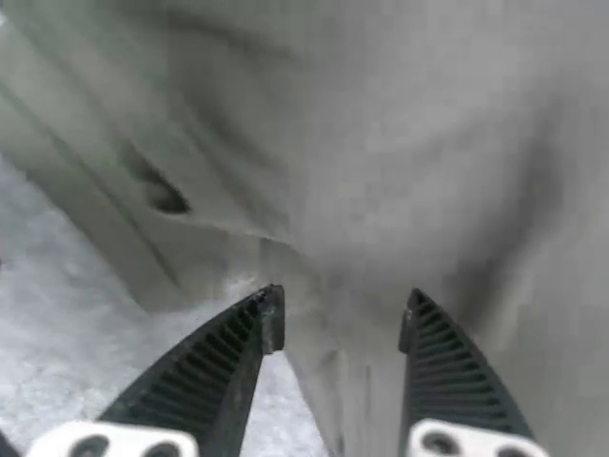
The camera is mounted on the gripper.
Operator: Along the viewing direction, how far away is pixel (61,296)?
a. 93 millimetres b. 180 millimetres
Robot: b. 180 millimetres
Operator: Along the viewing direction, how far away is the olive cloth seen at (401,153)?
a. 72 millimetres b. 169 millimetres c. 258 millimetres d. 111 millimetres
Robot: b. 169 millimetres
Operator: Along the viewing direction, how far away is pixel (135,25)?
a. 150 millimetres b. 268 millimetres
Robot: a. 150 millimetres
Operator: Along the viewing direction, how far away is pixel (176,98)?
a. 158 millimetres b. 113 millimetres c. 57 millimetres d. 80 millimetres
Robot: a. 158 millimetres
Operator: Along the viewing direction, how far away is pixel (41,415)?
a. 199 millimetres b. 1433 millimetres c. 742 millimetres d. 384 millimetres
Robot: a. 199 millimetres
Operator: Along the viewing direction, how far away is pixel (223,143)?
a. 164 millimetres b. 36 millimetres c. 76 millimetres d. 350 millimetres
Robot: a. 164 millimetres
